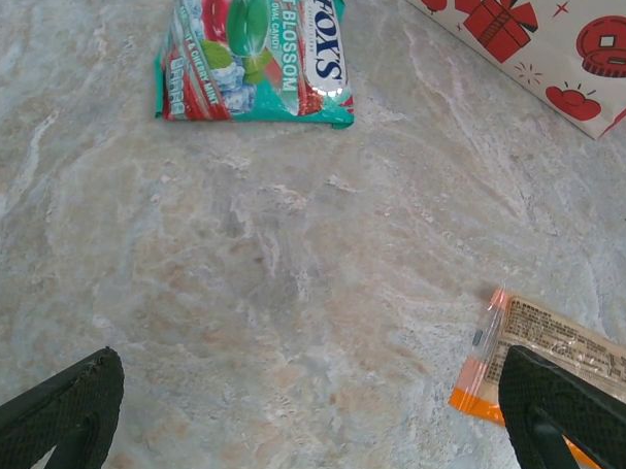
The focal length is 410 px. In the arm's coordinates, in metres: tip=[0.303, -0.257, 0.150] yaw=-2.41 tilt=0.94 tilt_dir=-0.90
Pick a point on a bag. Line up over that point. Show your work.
Bag: pixel (555, 32)
Where the gripper would land: (288, 405)
Error right in the picture ≈ 0.179 m
Error up in the picture ≈ 0.233 m
Picture right, in the arm's axes = (cos(yaw), sin(yaw)) = (cos(-2.41), sin(-2.41)) = (-0.744, -0.668)
Picture up, in the arm's axes = (-sin(yaw), cos(yaw)) = (0.668, -0.744)
Move = error right * picture right + error up * picture up = 0.179 * (-0.744, -0.668) + 0.233 * (0.668, -0.744) = (0.022, -0.293) m
Target = tip + move = (0.303, -0.257) + (0.022, -0.293) = (0.325, -0.550) m
Distance to move = sqrt(0.022^2 + (-0.293)^2) = 0.294 m
Lined up before moving (within 0.02 m)? 0.294 >= 0.02, so no
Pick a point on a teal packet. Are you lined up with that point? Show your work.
Teal packet: pixel (251, 48)
Where the gripper would land: (288, 405)
Error right in the picture ≈ -0.032 m
Error up in the picture ≈ 0.233 m
Picture right, in the arm's axes = (cos(yaw), sin(yaw)) = (cos(-2.41), sin(-2.41)) = (-0.744, -0.668)
Picture up, in the arm's axes = (-sin(yaw), cos(yaw)) = (0.668, -0.744)
Move = error right * picture right + error up * picture up = -0.032 * (-0.744, -0.668) + 0.233 * (0.668, -0.744) = (0.179, -0.152) m
Target = tip + move = (0.303, -0.257) + (0.179, -0.152) = (0.482, -0.409) m
Distance to move = sqrt(0.179^2 + (-0.152)^2) = 0.235 m
Lined up (within 0.02 m)? 0.235 >= 0.02, so no
